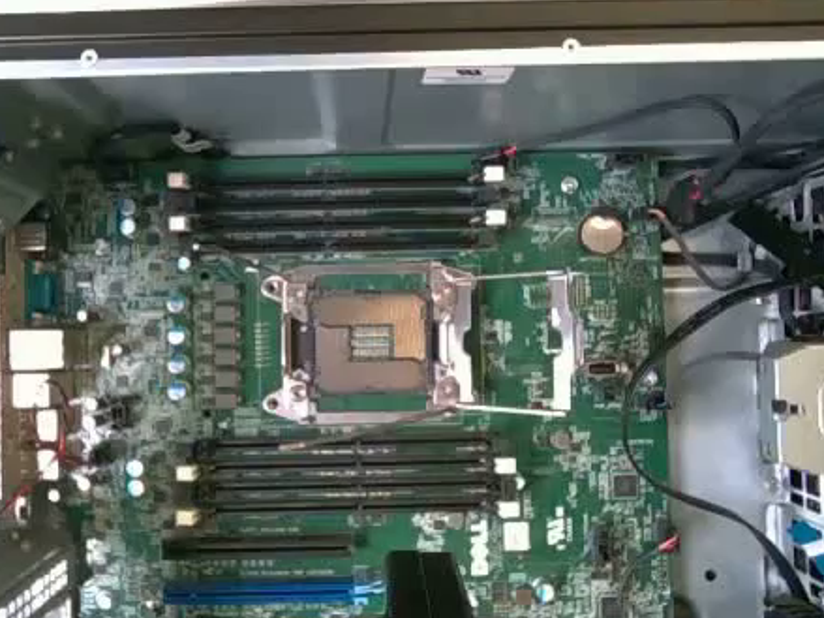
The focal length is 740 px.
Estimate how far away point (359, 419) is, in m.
0.35
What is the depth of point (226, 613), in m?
0.35
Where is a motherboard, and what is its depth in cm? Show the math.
Pixel: (338, 363)
Opposite edges: (68, 433), (624, 386)
Apparent size = √((624 - 68)² + (433 - 386)²) = 558 px
True size ≈ 26.8 cm
Depth = focal length · true size / apparent size = 740 · 26.8 / 558 = 35.5 cm
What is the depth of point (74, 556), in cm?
35.0
